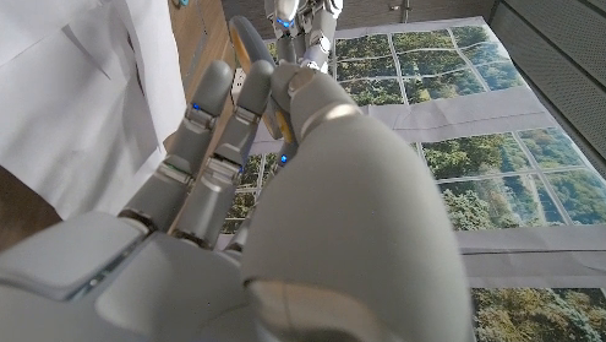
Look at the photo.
Along the viewing direction, how far away is pixel x=143, y=25?
a) 30.2 inches
b) 7.7 inches
c) 15.3 inches
d) 3.9 inches
-> c
Compute the depth of the paper located at x=26, y=54 in camera coordinates.
a) 8.3 inches
b) 2.4 inches
c) 15.2 inches
d) 4.5 inches
-> a
How far away from the viewer does pixel x=18, y=156 sit?
a) 3.5 inches
b) 7.3 inches
c) 0.8 inches
d) 1.7 inches
-> b
Estimate the true distance between pixel x=206, y=87 and the paper located at x=26, y=54.
a) 8.4 inches
b) 4.2 inches
-> a
